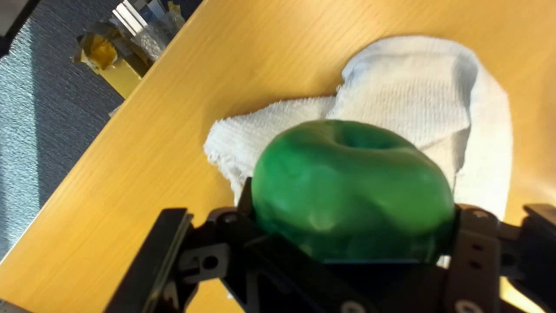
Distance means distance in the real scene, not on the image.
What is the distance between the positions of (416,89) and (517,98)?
4.46 inches

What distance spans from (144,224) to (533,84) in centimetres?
42.4

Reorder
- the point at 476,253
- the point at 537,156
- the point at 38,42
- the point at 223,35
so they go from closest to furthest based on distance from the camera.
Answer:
the point at 476,253, the point at 223,35, the point at 537,156, the point at 38,42

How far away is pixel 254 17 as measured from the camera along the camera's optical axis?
0.272 meters

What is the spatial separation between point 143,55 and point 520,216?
72.1cm

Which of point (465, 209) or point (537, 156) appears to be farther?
point (537, 156)

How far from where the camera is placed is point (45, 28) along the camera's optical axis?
91.1cm

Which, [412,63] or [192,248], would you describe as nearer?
[192,248]

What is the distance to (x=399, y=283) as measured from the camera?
88mm

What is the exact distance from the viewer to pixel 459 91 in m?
0.302

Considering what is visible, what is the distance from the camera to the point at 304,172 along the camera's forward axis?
11.3cm

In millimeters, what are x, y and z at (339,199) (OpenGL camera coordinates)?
(20, -14, -106)

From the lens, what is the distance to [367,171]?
11.1 centimetres

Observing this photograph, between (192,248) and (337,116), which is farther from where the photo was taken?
(337,116)

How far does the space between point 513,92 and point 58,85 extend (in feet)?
3.747

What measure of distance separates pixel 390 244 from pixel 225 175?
20.9 cm

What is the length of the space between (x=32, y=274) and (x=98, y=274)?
69 mm

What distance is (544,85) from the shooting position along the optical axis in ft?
1.046

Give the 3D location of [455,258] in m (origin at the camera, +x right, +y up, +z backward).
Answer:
(0.049, -0.028, -0.089)

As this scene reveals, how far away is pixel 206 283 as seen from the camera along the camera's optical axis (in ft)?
1.258

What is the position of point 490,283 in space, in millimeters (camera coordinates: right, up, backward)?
(52, -31, -78)

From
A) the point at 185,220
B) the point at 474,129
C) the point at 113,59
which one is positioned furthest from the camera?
the point at 113,59

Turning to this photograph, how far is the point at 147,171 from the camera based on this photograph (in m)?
0.319
